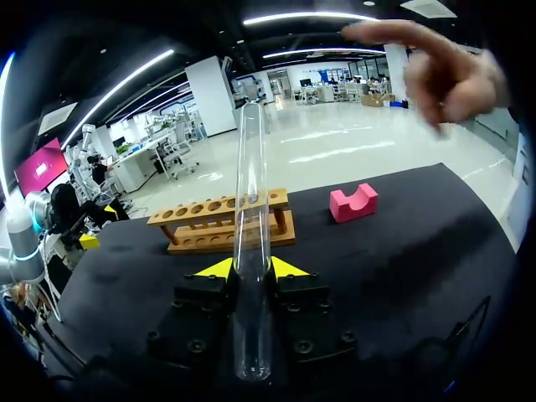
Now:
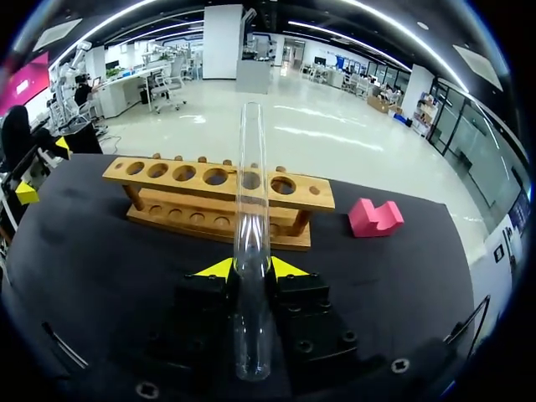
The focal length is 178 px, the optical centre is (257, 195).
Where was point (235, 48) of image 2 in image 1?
[226, 98]
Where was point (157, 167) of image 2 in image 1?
[181, 210]
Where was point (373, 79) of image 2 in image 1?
[358, 79]
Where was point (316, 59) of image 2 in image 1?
[302, 81]
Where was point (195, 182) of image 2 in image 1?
[204, 212]
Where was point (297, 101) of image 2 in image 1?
[300, 130]
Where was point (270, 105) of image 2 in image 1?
[276, 143]
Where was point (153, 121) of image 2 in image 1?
[174, 188]
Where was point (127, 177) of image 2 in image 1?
[164, 219]
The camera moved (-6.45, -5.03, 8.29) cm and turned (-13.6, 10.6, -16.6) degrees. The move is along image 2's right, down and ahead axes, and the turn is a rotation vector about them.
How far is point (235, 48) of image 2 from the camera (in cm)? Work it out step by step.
Match in image 1: (226, 98)
Lens distortion: too large to triangulate
Depth by eye: about 335.0 cm
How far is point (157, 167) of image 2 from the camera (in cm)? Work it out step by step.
Match in image 1: (181, 210)
Lens distortion: too large to triangulate
Depth by eye: about 15.5 cm
